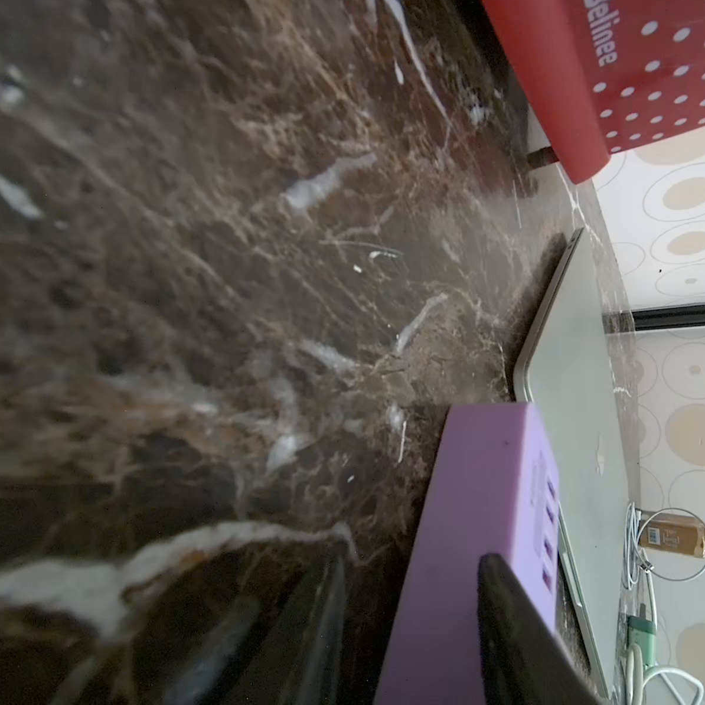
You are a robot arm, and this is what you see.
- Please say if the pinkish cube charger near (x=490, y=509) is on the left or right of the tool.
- Hmm, right.
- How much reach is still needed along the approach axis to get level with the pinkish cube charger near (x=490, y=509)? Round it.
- 2 cm along the approach axis.
